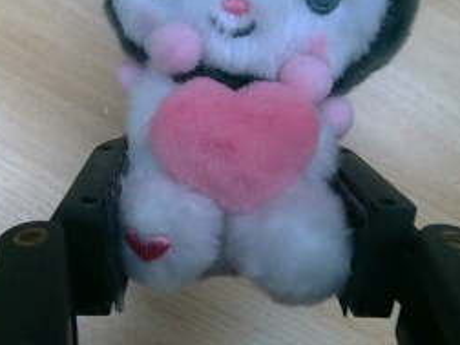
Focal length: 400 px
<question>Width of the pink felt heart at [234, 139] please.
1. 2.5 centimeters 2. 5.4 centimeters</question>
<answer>1</answer>
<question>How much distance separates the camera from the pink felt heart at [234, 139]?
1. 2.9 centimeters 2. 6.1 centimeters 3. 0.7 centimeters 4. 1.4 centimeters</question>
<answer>2</answer>
